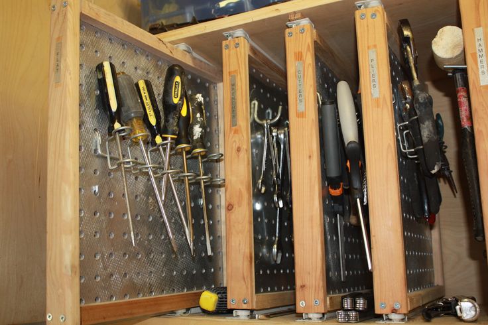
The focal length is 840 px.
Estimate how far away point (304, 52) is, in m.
0.643
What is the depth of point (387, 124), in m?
0.602
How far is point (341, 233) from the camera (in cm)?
67.8
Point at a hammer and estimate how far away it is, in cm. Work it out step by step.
Position in the image: (457, 69)
Endpoints: (447, 26), (481, 241)
Apparent span = sqrt((481 - 447)^2 + (241 - 26)^2) = 218 px
Real span ≈ 16.0 cm
Depth = focal length * real span / apparent span = 840 * 16.0 / 218 = 61.7 cm
